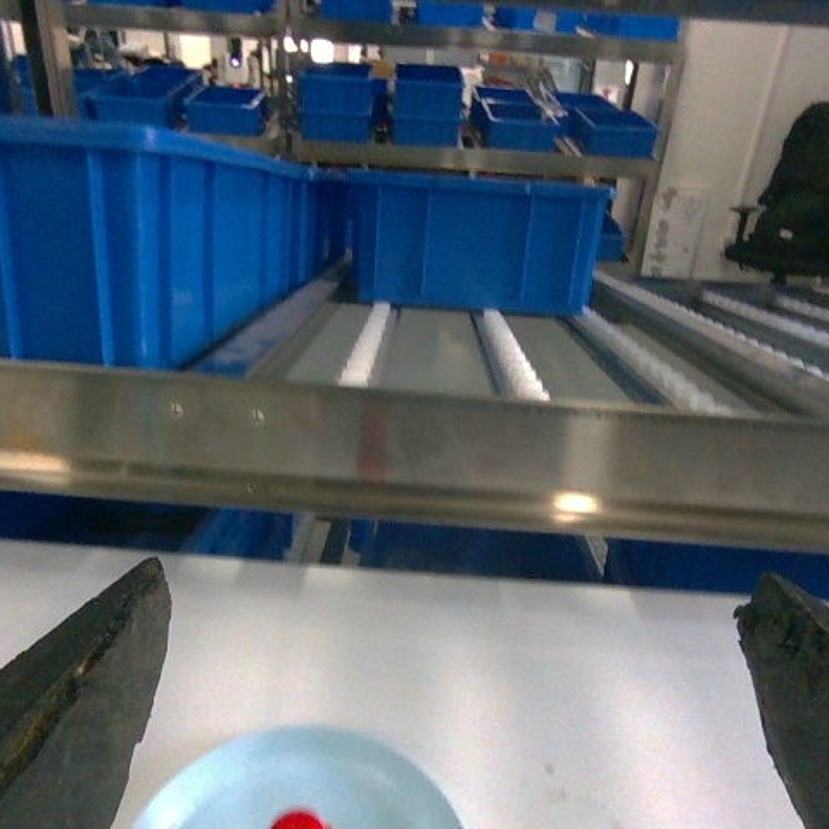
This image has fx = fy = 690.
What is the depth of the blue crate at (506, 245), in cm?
92.8
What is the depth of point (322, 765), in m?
0.403
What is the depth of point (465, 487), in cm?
49.2
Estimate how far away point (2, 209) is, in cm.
43.4
